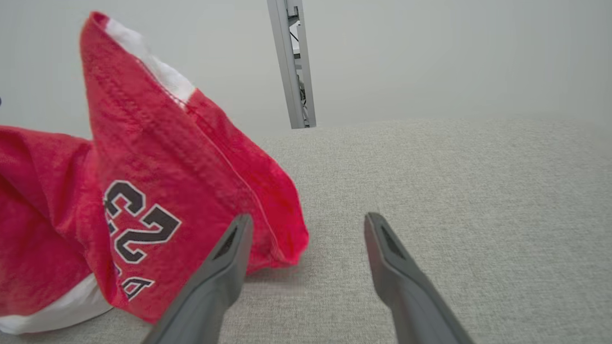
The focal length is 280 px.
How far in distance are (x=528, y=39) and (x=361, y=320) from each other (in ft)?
2.32

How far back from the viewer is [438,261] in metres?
0.18

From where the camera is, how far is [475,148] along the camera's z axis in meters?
0.30

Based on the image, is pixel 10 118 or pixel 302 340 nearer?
pixel 302 340

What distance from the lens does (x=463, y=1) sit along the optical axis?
0.56m

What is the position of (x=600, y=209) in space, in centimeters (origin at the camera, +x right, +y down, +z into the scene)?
(22.8, 2.8, 20.4)

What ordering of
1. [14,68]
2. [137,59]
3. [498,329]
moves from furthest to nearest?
[14,68] > [498,329] > [137,59]

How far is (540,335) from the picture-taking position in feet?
0.44

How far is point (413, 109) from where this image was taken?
68.5 centimetres

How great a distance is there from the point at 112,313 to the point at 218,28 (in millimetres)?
606

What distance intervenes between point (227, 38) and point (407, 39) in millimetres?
388

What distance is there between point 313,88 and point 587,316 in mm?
623

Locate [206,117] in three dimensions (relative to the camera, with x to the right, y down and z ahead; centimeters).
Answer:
(-4.7, -2.5, 13.1)

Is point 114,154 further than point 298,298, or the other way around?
point 298,298

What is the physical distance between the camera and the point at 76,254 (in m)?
0.16

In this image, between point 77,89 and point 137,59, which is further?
point 77,89

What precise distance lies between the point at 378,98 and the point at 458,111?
197 millimetres

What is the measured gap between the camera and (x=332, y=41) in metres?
0.62

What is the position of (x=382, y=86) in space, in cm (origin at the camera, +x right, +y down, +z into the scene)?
(17.8, -19.9, 66.3)

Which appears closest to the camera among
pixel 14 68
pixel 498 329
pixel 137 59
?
pixel 137 59

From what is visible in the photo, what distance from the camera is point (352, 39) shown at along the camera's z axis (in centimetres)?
61.8

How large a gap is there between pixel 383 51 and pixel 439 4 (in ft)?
0.43

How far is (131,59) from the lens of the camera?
0.11 metres
